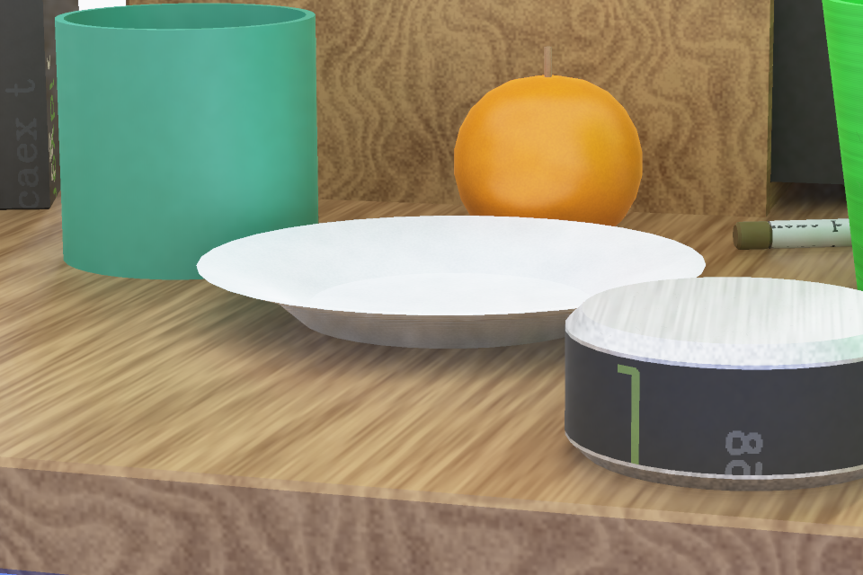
The plate @ (442,276) appears at a camera distance of eighty-three centimetres.
Taking depth into account, the spot at pixel (512,331) and the plate @ (442,276) are nine centimetres apart.
The distance from the camera to the spot at pixel (539,21) is ninety-six centimetres.
The distance separating the can @ (719,383) and the spot at pixel (539,21) is roughly thirty-eight centimetres.
